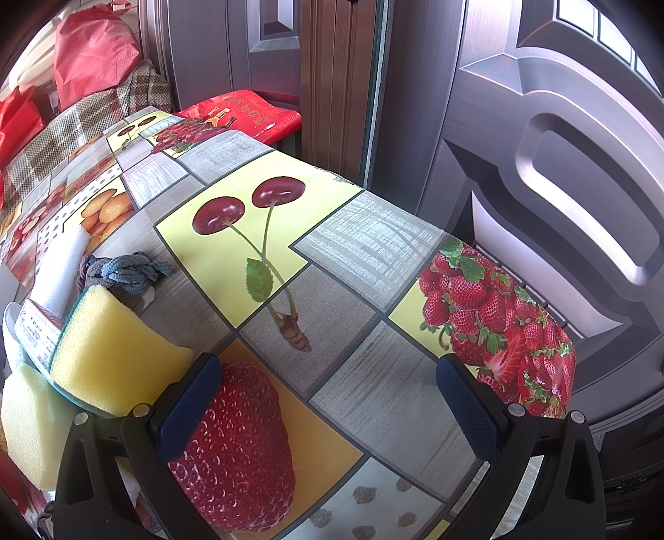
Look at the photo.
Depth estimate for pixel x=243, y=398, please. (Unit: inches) 4.0 inches.
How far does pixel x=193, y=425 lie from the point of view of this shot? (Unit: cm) 7.4 centimeters.
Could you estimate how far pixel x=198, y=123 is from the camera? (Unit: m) 0.277 meters.
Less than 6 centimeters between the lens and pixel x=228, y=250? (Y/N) N.
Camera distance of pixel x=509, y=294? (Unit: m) 0.130 meters.
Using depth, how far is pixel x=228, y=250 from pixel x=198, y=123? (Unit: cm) 27.1 centimeters.
